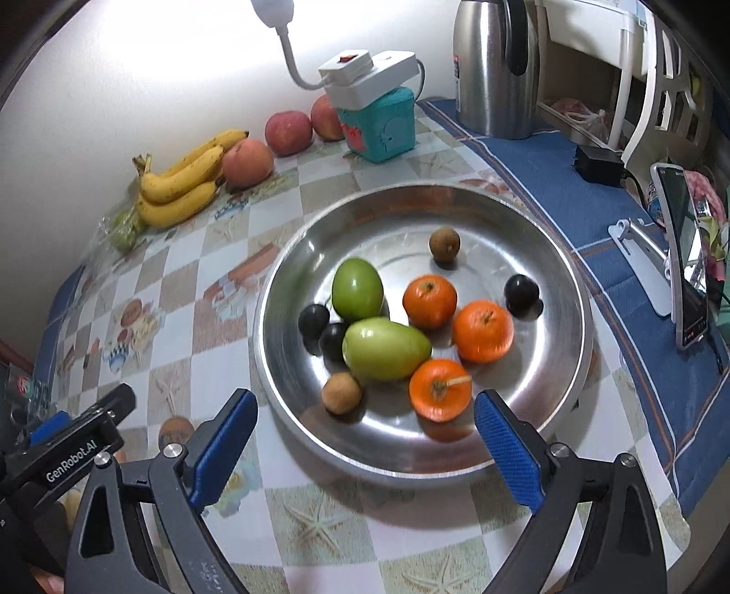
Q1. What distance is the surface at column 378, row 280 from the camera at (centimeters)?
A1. 19.0 centimeters

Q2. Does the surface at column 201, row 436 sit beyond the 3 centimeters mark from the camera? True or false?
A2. true

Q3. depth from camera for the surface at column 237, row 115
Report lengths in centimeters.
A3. 35.2 centimeters

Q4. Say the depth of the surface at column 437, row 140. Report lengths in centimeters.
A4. 31.9 centimeters

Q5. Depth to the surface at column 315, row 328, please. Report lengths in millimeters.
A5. 194 millimeters

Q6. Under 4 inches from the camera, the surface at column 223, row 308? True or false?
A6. false

